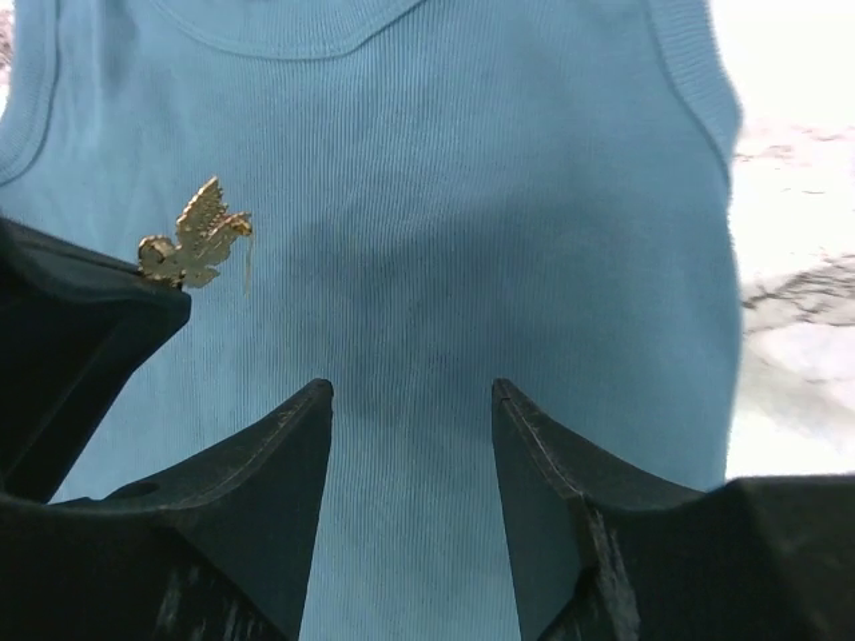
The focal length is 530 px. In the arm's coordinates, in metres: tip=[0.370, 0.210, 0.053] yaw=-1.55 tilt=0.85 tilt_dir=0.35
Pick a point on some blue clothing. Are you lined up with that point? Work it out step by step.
Blue clothing: at (482, 186)
Spot straight below the gripper: (446, 373)
Gap right in the image ~ 0.014 m
Gap up in the image ~ 0.061 m
Image right, in the arm's axes = (cos(yaw), sin(yaw)) = (cos(-1.55), sin(-1.55)) = (0.021, -1.000)
Image up, in the arm's axes = (-sin(yaw), cos(yaw)) = (1.000, 0.021)
Move = gap right * image right + gap up * image up = 0.014 * (0.021, -1.000) + 0.061 * (1.000, 0.021) = (0.061, -0.013) m
Target = tip + move = (0.370, 0.210) + (0.061, -0.013) = (0.431, 0.197) m
Distance to move = sqrt(0.061**2 + (-0.013)**2) = 0.062 m
Lined up (within 0.02 m)? 0.062 >= 0.02, so no
